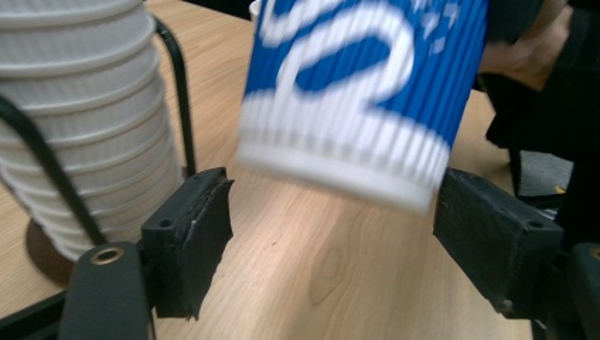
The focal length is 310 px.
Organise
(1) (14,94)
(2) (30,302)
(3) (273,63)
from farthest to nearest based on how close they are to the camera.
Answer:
1. (2) (30,302)
2. (1) (14,94)
3. (3) (273,63)

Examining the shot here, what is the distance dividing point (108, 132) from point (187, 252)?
0.277 ft

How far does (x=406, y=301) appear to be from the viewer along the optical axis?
19.7 cm

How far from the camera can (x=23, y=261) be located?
0.602ft

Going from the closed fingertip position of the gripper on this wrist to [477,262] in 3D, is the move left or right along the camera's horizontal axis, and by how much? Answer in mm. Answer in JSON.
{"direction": "right", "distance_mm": 35}

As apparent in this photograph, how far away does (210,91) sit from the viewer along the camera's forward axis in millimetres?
347

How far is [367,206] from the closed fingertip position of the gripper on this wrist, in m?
0.148

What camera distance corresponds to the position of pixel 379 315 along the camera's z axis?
0.618 feet

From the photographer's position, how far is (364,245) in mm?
224

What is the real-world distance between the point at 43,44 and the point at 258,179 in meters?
0.175

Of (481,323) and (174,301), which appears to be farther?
(481,323)

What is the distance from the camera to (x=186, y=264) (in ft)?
0.223

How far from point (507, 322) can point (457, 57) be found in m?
0.202

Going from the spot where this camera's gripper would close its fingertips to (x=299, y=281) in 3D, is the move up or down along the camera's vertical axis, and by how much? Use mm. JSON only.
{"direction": "down", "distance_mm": 64}

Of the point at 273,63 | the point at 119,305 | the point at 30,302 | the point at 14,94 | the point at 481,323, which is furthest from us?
the point at 481,323

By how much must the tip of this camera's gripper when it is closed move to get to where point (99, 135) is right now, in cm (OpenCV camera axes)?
(-9.0, -2.2, 0.9)

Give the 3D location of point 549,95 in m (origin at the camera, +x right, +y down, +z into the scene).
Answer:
(0.184, -0.055, 0.224)

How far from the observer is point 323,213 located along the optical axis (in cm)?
24.2

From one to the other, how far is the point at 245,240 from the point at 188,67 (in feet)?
0.863

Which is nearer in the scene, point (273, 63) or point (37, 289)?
point (273, 63)

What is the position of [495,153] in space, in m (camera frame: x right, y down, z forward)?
(0.213, -0.018, 0.333)

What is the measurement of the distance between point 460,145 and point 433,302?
0.200 metres

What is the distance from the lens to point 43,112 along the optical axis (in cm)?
10.7

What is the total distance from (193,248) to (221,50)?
0.410 m

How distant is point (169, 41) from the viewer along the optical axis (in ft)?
0.473

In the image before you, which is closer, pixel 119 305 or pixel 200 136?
pixel 119 305

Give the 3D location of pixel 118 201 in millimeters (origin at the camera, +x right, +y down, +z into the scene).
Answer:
(-89, 15, 149)
